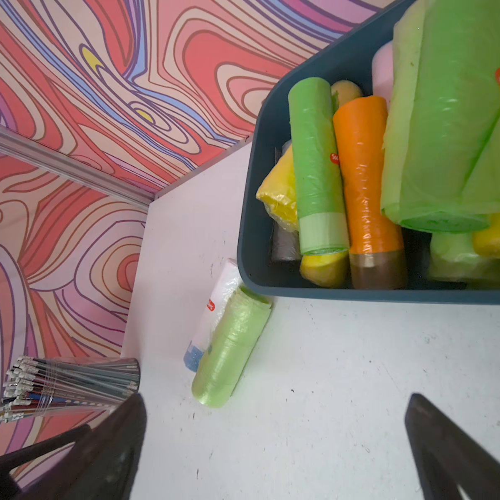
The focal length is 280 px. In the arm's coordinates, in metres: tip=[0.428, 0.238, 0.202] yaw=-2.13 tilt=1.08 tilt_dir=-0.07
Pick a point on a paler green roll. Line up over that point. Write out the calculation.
Paler green roll: at (245, 316)
Spot straight below the gripper: (431, 397)
Gap right in the image ≈ -0.172 m
Gap up in the image ≈ 0.075 m
Image right, in the arm's axes = (cos(yaw), sin(yaw)) = (cos(-2.13), sin(-2.13)) = (-0.531, -0.848)
Image up, in the arm's axes = (-sin(yaw), cos(yaw)) = (0.848, -0.531)
Move = gap right * image right + gap up * image up = -0.172 * (-0.531, -0.848) + 0.075 * (0.848, -0.531) = (0.155, 0.106) m
New position = tip + move = (0.428, 0.238) + (0.155, 0.106) = (0.583, 0.344) m
Length of the move = sqrt(0.155^2 + 0.106^2) = 0.188 m
Lined up to begin with (within 0.02 m)? 0.188 >= 0.02, so no
